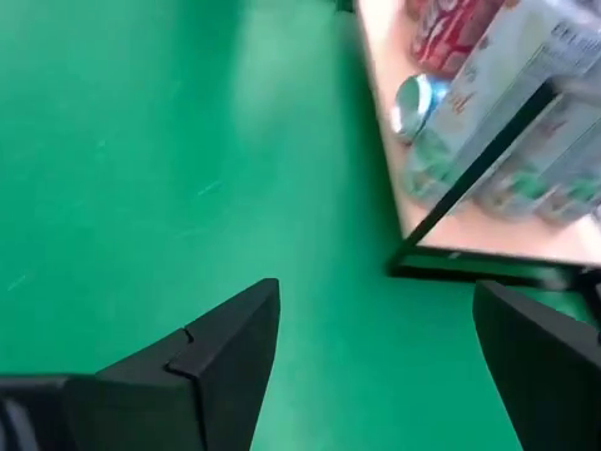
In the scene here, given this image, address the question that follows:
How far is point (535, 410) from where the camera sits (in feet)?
0.244

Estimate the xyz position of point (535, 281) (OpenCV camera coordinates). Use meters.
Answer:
(0.211, 0.050, 0.346)

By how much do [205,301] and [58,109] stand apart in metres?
0.188

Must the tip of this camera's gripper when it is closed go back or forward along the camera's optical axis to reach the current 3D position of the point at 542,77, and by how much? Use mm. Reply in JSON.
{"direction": "forward", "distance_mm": 88}

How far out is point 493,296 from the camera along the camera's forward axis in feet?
0.296

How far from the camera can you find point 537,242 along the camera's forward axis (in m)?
0.308

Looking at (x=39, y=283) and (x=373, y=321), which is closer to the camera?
(x=39, y=283)

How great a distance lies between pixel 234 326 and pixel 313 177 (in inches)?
10.99

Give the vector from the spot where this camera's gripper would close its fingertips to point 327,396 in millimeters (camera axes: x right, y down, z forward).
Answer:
(-4, 85, 138)

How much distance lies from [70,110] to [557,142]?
343 millimetres

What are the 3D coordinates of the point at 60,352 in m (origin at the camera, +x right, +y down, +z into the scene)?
(-0.125, 0.067, 0.224)

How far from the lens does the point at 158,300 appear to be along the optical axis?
0.254 meters

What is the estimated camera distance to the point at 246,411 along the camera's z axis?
8.3 cm

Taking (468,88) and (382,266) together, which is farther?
(382,266)

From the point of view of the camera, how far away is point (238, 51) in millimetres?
422

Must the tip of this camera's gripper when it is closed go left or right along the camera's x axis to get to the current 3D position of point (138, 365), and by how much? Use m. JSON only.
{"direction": "left", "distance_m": 0.046}

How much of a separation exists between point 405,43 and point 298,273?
0.297 metres

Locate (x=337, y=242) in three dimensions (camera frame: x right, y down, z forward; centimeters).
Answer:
(2.9, 1.3, 31.5)

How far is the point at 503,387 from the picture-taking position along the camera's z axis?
3.39 inches

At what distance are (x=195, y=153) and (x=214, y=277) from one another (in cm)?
11.0

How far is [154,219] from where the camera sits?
0.935 ft

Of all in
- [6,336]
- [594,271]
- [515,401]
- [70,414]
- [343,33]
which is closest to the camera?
[70,414]

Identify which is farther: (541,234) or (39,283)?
(541,234)

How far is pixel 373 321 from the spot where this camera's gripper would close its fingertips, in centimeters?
18.5

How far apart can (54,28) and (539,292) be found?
1.575ft

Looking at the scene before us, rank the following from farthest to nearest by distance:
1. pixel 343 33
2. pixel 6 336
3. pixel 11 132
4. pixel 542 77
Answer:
1. pixel 343 33
2. pixel 11 132
3. pixel 6 336
4. pixel 542 77

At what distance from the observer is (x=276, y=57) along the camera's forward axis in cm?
43.5
